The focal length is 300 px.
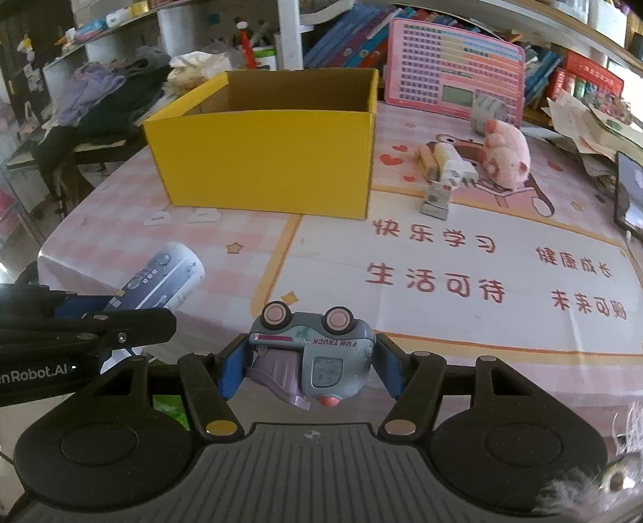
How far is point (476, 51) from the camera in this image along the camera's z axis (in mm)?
483

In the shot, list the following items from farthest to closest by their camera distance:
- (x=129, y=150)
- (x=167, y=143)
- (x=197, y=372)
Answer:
1. (x=129, y=150)
2. (x=167, y=143)
3. (x=197, y=372)

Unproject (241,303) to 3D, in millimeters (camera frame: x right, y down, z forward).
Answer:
(-67, 35, 249)

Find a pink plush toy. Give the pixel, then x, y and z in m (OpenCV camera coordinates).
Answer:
[508,159], at (0.251, -0.137, 0.336)

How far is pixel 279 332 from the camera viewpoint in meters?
0.12

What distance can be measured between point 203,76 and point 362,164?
446 millimetres

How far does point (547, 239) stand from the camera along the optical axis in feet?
0.99

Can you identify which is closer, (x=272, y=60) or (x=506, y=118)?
(x=506, y=118)

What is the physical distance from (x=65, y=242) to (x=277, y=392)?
40.0cm

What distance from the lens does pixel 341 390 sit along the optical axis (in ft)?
0.38

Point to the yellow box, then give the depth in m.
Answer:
(268,159), 0.279 m

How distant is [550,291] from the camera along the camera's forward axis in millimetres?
249

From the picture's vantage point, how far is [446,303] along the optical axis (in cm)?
24.7

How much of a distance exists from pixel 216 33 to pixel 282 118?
3.024 feet

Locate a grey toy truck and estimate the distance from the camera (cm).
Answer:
(317, 354), 11.7 cm

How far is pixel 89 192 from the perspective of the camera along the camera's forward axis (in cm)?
62.4

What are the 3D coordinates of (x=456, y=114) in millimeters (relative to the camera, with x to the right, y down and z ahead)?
(292, -317, 554)

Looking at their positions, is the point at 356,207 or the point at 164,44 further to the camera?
the point at 164,44

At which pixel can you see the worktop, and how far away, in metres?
(463, 334), 0.225 metres

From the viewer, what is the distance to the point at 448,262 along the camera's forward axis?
10.95 inches

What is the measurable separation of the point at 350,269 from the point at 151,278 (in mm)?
172
